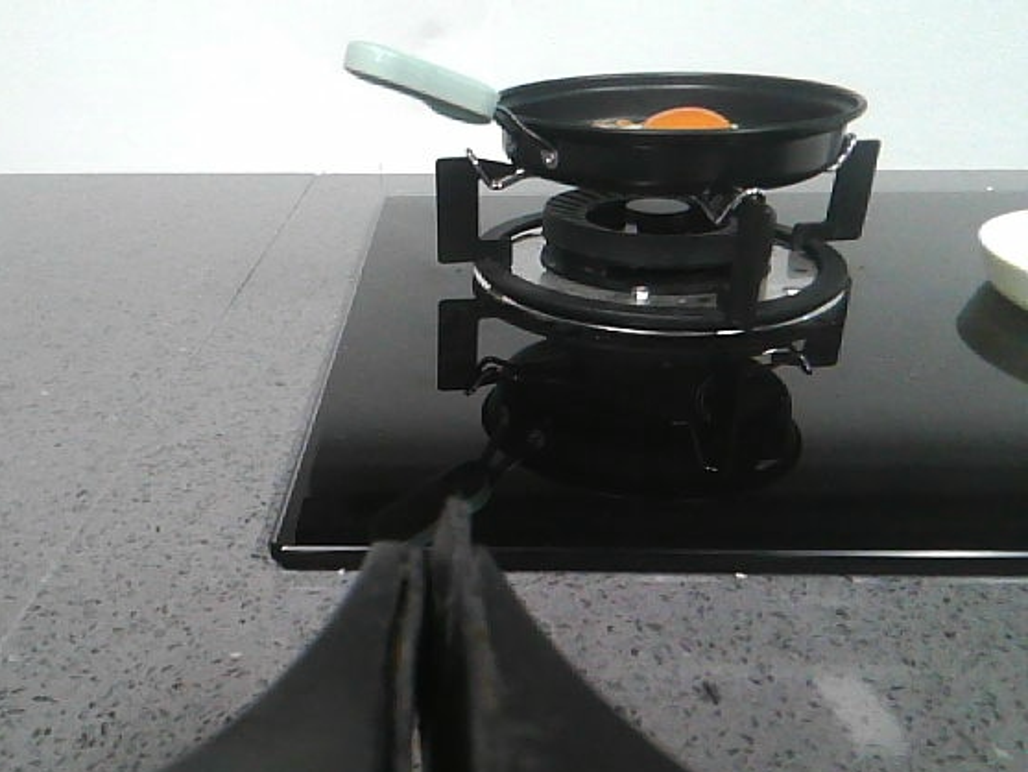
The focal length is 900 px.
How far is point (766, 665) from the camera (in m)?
0.212
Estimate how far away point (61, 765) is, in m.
0.189
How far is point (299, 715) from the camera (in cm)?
7.7
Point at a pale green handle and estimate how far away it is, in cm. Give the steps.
Pixel: (421, 78)
Edges: (346, 54), (494, 110)
Size in the image = √((494 − 346)² + (110 − 54)²) = 158 px
Actual size ≈ 6.2 cm
Distance from the camera = focal length × actual size ÷ size in the image = 900 × 6.2 ÷ 158 = 35.3 cm
